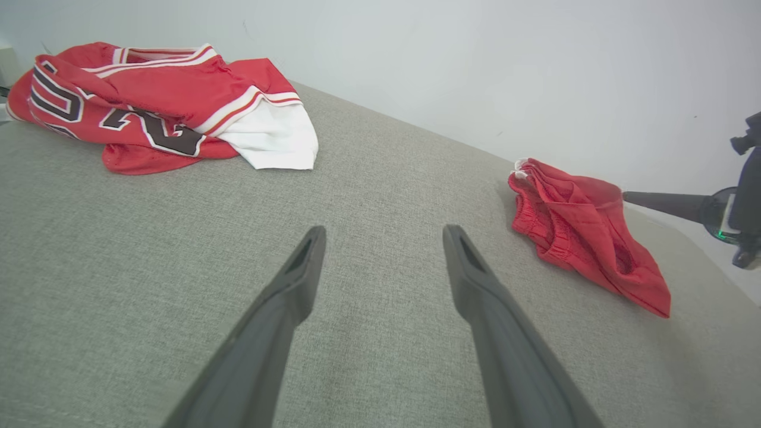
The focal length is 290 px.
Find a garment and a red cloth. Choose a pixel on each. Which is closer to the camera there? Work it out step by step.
Garment: pixel (175, 107), depth ≈ 24.1 cm
Red cloth: pixel (569, 217), depth ≈ 29.1 cm
Comparison: 24.1 < 29.1
Answer: garment
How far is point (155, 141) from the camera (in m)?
0.23
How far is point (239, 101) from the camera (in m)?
0.28
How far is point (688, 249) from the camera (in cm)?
50.7
